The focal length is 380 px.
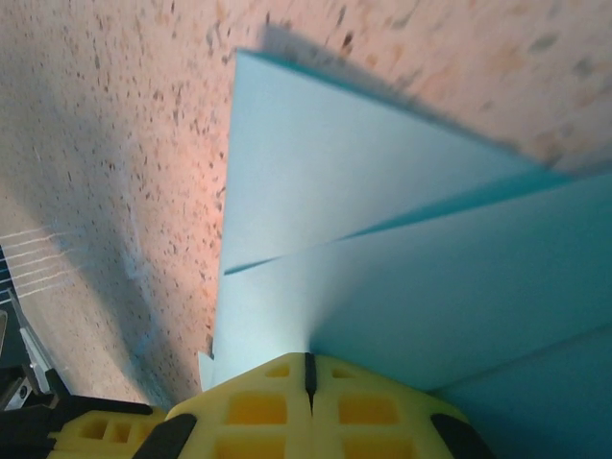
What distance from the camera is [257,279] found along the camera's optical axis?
0.100 m

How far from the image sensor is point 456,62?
5.3 centimetres

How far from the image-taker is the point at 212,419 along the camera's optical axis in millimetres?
61

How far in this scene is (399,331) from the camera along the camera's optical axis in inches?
2.83

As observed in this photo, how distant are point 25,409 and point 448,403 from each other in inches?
6.98

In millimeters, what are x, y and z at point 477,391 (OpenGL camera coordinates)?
(30, -28, -64)

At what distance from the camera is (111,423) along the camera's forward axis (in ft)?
0.529

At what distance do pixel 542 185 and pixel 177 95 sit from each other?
0.092 metres

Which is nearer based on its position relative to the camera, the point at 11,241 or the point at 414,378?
the point at 414,378

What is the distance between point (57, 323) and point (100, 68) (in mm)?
327

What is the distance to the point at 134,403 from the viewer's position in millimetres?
174

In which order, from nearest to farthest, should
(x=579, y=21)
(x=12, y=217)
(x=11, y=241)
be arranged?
1. (x=579, y=21)
2. (x=12, y=217)
3. (x=11, y=241)

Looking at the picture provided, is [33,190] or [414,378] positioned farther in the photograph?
[33,190]

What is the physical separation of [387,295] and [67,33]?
0.160 metres

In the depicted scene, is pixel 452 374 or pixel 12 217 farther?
pixel 12 217

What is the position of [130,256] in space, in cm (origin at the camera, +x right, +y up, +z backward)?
(-7.8, -1.2, -16.8)

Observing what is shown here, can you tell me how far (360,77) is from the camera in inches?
2.51

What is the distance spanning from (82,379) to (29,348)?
267 mm

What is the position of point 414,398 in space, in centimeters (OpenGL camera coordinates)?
(1.9, -3.0, -6.6)

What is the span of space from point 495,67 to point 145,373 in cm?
21.3

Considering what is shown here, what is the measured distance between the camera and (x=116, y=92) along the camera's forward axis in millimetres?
131

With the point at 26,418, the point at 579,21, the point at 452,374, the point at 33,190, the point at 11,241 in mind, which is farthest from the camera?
the point at 11,241

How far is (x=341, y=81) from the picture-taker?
66mm
